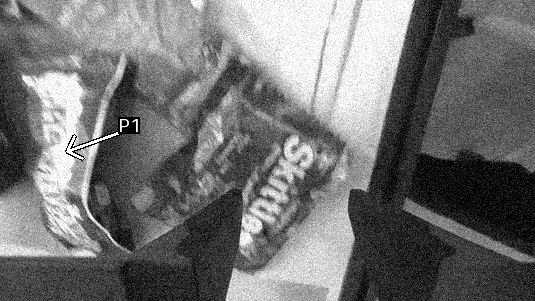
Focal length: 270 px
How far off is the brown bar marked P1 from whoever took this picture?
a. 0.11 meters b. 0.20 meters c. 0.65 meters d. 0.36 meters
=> a
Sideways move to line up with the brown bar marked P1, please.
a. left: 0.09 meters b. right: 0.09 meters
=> a
